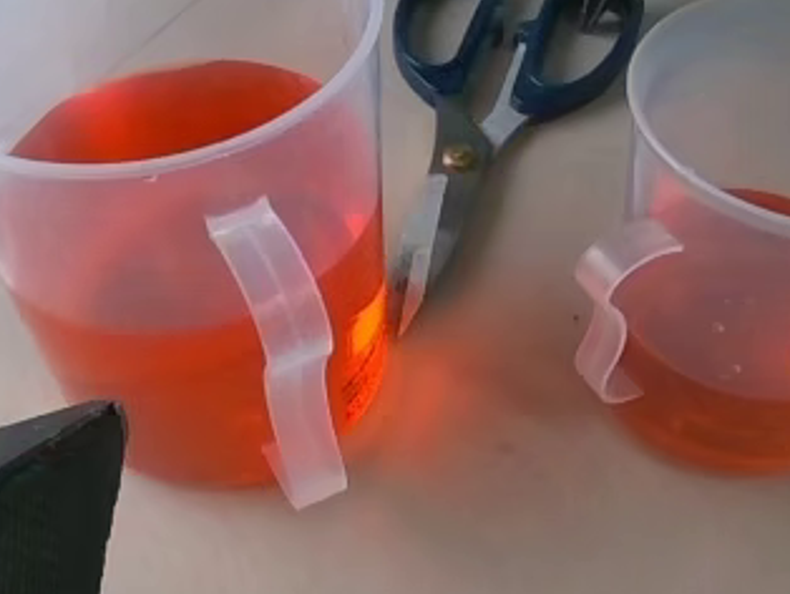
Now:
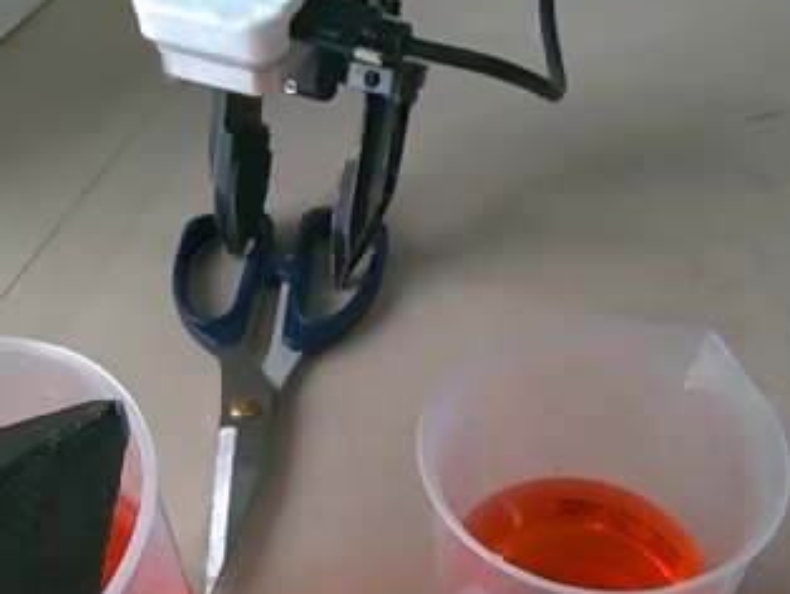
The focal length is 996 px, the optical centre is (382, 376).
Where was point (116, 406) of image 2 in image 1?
on the gripper
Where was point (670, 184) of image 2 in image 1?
out of view
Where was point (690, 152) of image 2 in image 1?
out of view
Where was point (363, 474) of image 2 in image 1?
[555, 178]
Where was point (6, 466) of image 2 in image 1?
on the gripper
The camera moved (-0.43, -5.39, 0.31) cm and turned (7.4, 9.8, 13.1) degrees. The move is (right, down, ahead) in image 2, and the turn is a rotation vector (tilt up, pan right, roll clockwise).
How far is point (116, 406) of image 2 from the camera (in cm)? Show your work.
Same point in image 1: it moves with the camera, so can't triangulate
Depth by eye ≈ 10.1 cm
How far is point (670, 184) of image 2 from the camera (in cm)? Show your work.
Same point in image 1: out of view, so can't triangulate
Depth by eye ≈ 39.2 cm
